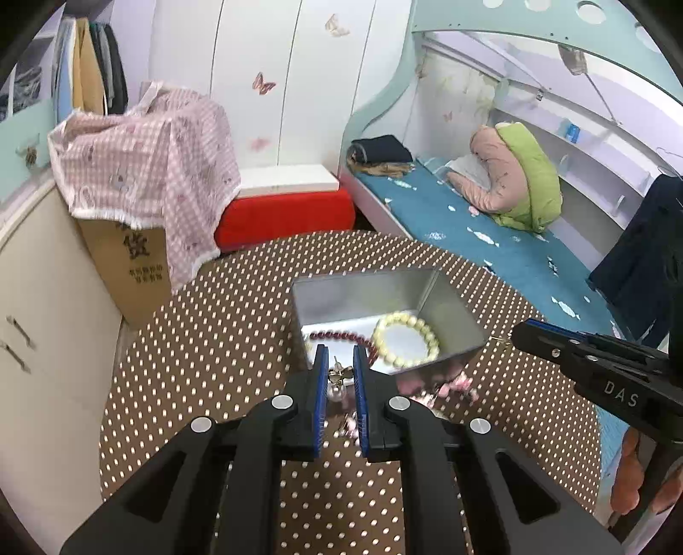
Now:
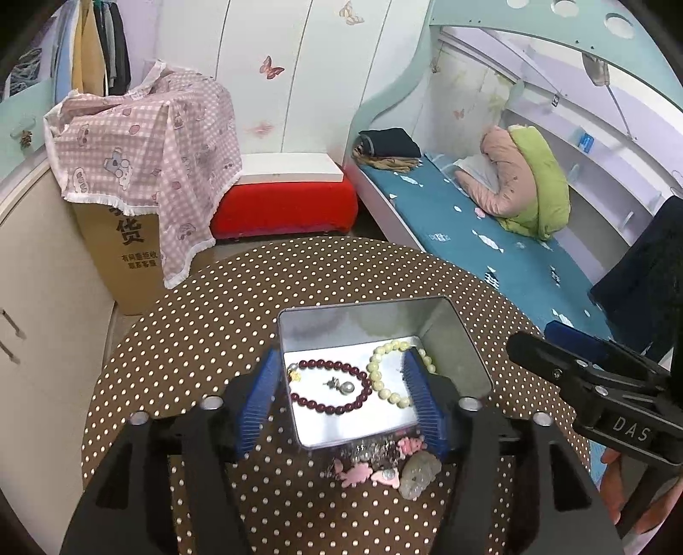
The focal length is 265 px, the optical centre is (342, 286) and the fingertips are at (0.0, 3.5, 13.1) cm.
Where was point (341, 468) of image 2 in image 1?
[353, 425]
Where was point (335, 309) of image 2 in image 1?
[339, 283]
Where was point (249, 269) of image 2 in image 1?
[252, 265]
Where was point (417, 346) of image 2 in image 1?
[416, 317]
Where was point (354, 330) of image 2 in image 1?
[359, 305]
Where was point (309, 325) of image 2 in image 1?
[317, 299]
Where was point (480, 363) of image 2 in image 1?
[476, 327]
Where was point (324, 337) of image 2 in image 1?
[331, 312]
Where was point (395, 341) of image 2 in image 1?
[396, 314]
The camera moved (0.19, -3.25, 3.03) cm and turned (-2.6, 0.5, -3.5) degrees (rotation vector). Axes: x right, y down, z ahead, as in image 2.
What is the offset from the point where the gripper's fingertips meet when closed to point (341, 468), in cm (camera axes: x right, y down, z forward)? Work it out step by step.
Same point in image 1: (353, 425)
Lens distortion: too large to triangulate
Depth ≈ 16.5 cm
Right of the camera ≈ -0.1 cm
Down from the camera ≈ 13.8 cm
From the fingertips = (right, down, depth) − fingertips = (-0.1, 13.8, 16.5) − (0.0, 3.5, 13.1) = (-0.1, 10.3, 3.4) cm
Would the fingertips close on that exact spot? no
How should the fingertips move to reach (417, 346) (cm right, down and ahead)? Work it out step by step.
Same point in image 1: (416, 317)
Lens distortion: small
Without the rotation = (416, 317) rotated by (2.6, -0.5, 3.5) degrees = (412, 309)
Shift in y = 309 − 346 = -37 px
Pixels from centre = 309 − 286 = 23 px
Depth = (focal length × move down − pixels from centre × move ahead) ÷ shift = (265 × (-3.25) − 23 × 3.03) ÷ (-37) = (-861.25 − 69.69) ÷ (-37) = -930.94 ÷ (-37) = 25.2 cm
Right of the camera ≈ 7.4 cm
Down from the camera ≈ 6.0 cm
From the fingertips = (right, down, depth) − fingertips = (7.4, 6.0, 25.2) − (0.0, 3.5, 13.1) = (7.4, 2.5, 12.1) cm
Would the fingertips close on that exact spot? no
